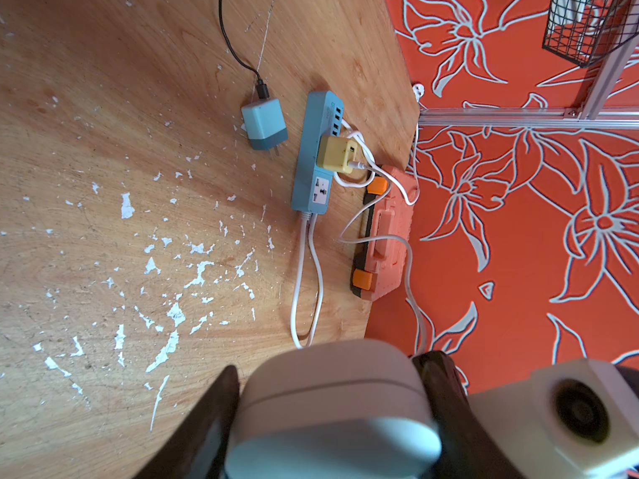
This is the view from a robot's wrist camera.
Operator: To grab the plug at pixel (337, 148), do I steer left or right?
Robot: Right
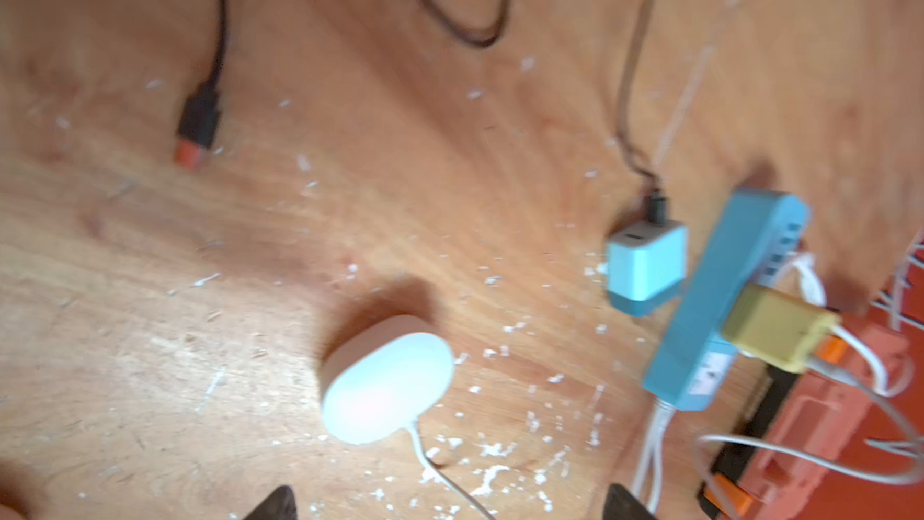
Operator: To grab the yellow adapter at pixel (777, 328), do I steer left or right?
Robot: Right
